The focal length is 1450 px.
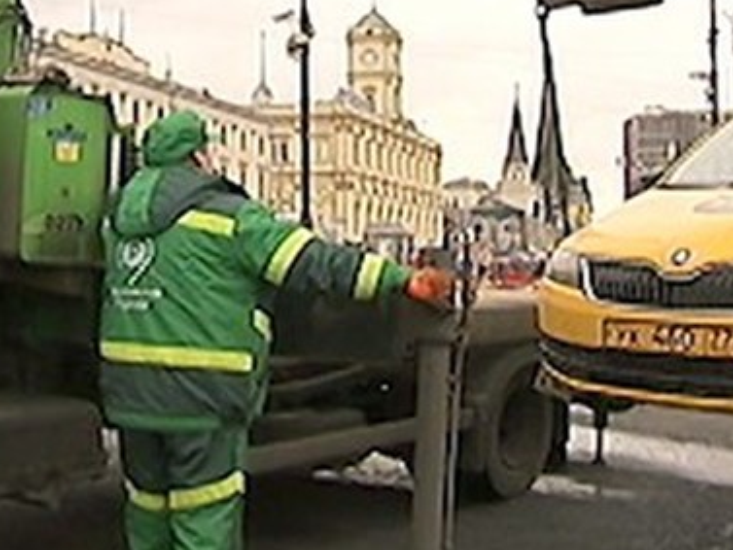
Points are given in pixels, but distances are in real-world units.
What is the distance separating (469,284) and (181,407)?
42.1 inches

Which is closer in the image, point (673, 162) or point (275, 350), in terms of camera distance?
point (275, 350)

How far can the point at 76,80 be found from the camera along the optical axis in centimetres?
523

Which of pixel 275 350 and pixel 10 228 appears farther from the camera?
pixel 275 350

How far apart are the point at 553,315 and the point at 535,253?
2766 mm

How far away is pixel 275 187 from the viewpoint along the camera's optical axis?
1153 centimetres

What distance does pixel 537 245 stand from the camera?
879 cm

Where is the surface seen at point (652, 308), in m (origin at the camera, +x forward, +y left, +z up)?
(6.01, -1.16, -0.13)

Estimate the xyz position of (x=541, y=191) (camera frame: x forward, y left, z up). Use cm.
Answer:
(806, -96, 47)

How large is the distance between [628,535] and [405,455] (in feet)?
3.73

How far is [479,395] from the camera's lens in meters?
7.50

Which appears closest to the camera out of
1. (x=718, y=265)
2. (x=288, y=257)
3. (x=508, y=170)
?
(x=288, y=257)

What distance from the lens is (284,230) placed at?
4.44 meters

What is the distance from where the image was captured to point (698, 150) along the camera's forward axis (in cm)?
761

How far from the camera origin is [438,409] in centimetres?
471

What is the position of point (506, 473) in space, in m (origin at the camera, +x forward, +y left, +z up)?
(7.80, -0.73, -1.04)

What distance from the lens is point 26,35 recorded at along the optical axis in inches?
225

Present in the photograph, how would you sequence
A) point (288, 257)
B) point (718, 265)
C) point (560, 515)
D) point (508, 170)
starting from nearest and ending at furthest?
point (288, 257) → point (718, 265) → point (560, 515) → point (508, 170)

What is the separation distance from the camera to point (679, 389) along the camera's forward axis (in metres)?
5.86

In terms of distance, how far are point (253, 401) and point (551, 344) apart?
224 cm

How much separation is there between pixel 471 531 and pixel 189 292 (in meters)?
3.12

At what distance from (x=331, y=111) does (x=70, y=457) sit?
28.6 m
